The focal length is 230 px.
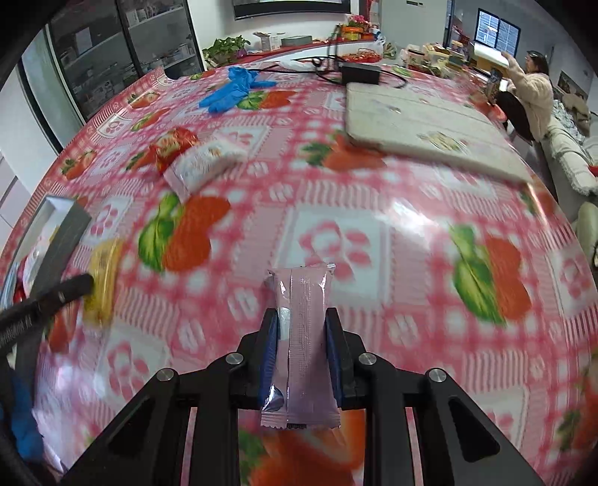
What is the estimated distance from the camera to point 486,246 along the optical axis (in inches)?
5.48

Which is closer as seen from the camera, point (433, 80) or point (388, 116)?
point (388, 116)

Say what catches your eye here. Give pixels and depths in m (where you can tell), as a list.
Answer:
- person (530,93)
- pink snack packet (302,343): 0.103 m
- flat beige board (422,126): 0.205 m

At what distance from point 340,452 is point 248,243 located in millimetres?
142

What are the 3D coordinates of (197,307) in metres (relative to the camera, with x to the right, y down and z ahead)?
(-0.066, 0.033, 0.134)

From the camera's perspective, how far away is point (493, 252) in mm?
136

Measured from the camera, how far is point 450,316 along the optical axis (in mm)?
119

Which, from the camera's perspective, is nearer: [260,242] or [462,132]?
[260,242]

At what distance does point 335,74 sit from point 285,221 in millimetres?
349

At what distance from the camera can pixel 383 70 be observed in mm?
338

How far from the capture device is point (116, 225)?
0.586 ft

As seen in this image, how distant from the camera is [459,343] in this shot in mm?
110

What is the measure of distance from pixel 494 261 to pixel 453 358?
0.085 metres

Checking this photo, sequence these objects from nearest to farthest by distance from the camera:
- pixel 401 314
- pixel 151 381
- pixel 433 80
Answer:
1. pixel 151 381
2. pixel 401 314
3. pixel 433 80

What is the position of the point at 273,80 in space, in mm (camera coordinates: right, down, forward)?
(-50, -313, 324)

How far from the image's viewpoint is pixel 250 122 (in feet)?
0.792

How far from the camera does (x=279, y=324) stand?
0.108 metres

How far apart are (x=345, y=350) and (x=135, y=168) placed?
1.016 ft
